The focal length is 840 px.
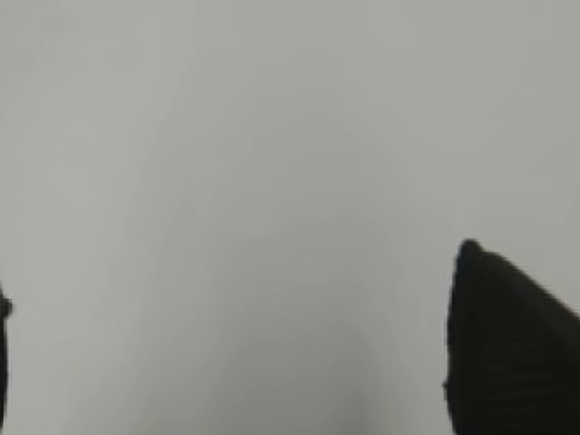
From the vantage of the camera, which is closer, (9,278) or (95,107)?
(9,278)

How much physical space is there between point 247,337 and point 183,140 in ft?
0.333

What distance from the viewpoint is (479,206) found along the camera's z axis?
0.404 m

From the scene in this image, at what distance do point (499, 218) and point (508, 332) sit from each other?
30.8 centimetres

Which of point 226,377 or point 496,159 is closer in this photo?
point 226,377

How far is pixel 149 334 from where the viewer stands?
0.350m

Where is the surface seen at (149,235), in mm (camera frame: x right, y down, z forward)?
(-62, 8, 372)

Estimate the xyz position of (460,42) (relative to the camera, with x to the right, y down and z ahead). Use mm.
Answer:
(91, -94, 455)

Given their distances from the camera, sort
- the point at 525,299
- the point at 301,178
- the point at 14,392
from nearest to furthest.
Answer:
the point at 525,299
the point at 14,392
the point at 301,178

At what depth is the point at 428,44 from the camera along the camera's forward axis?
0.451 metres

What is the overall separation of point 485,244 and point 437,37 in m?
0.125

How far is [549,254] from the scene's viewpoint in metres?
0.396

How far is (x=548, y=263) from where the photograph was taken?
15.50 inches

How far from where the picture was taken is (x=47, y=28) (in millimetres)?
422

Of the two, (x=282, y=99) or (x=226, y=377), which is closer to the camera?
(x=226, y=377)

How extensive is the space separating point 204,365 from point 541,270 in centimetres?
15.7

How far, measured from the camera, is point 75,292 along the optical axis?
35.4 cm

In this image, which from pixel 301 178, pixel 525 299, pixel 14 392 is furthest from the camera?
pixel 301 178

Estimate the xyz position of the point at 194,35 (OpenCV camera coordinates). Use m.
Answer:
(-0.050, -0.095, 0.433)

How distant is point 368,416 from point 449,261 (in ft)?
0.268

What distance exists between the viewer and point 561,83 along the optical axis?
1.473 ft

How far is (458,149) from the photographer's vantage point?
41.9 centimetres
